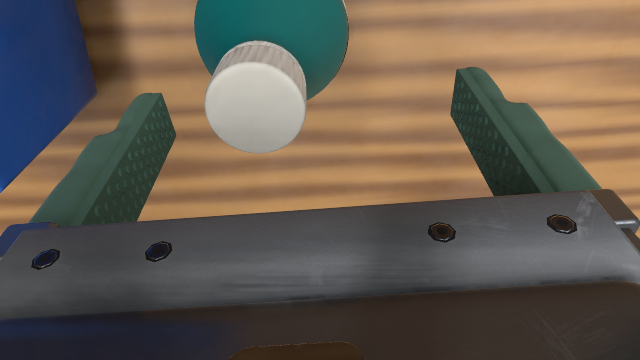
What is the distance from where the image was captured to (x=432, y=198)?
16.72 inches

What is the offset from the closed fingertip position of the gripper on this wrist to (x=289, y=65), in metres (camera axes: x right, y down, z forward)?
(-0.005, -0.004, -0.038)

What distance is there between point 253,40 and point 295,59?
0.060 feet

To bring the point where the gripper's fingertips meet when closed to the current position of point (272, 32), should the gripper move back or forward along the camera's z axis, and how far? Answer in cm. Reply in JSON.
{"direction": "back", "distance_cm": 2.0}

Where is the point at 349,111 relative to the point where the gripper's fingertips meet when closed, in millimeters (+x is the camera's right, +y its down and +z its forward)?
(30, -31, 203)

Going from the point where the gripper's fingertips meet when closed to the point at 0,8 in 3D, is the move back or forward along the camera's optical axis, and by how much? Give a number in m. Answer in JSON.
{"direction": "forward", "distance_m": 0.064}

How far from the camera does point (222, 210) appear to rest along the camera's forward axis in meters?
0.426

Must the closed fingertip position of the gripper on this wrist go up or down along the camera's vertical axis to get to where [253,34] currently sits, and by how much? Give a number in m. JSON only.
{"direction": "up", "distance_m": 0.020}

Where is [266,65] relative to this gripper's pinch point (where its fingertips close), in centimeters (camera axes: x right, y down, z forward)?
(-1.1, -0.1, -4.8)

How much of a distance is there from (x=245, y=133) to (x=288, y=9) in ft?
0.177

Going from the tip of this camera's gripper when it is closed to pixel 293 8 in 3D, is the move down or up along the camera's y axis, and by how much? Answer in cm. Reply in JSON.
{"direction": "up", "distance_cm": 3.2}

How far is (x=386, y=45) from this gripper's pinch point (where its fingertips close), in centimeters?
19.6

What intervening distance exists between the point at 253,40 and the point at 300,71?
0.022 m

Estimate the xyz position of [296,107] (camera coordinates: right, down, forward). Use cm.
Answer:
(-0.7, -2.1, 12.0)

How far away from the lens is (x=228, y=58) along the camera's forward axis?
120mm

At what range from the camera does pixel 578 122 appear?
377mm

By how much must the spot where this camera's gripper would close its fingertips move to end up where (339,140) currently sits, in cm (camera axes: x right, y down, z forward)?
(2.2, -0.7, 22.0)

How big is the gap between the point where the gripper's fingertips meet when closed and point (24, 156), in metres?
0.201

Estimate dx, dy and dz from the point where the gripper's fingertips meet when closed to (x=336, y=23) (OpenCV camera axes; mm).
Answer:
(11, -34, 6)

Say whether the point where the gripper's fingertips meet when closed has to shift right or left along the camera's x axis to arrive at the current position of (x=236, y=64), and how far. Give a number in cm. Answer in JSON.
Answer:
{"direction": "left", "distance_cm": 1.9}
